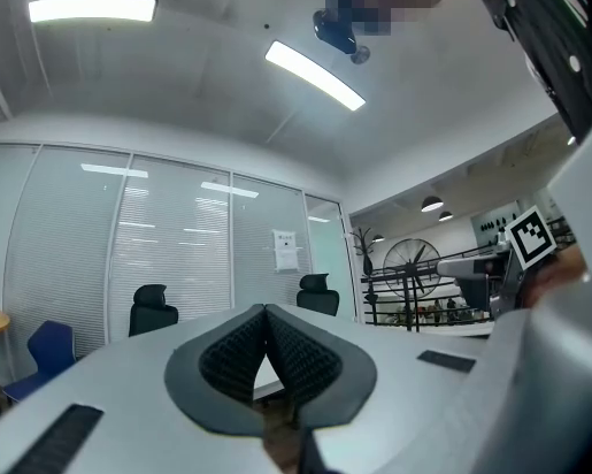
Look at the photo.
Would you say the spot at pixel (150,232) or the spot at pixel (335,219) is farther from the camera? -> The spot at pixel (335,219)
Tell me how far into the scene the spot at pixel (268,117) sits, measured from the camera. -> 233 centimeters
Distance of the spot at pixel (328,163) from the lens? -> 316 centimeters
Order the spot at pixel (396,246) and the spot at pixel (316,127) by distance to the camera: which is closest? -> The spot at pixel (396,246)
What depth would a depth sensor at the camera report for the spot at pixel (385,264)? -> 242 centimeters
